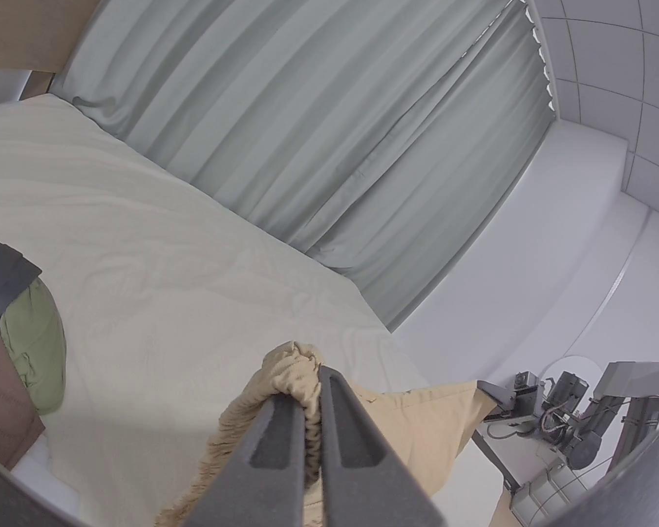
Of the surface at 374,22 and the surface at 478,372, the camera is farther from the surface at 478,372.
The camera sees the surface at 332,142 at a depth of 118.1 cm.
Of the surface at 387,365 and the surface at 425,219, the more distant from the viewpoint is the surface at 425,219.
Taking depth into account, the surface at 355,114 and the surface at 374,22 are 47.1 cm apart.
The surface at 431,50 sits 105.3 cm from the camera.
The surface at 355,114 has a depth from the camera of 113.4 cm.
The estimated distance from the surface at 431,50 to the surface at 425,219 is 107.2 cm.
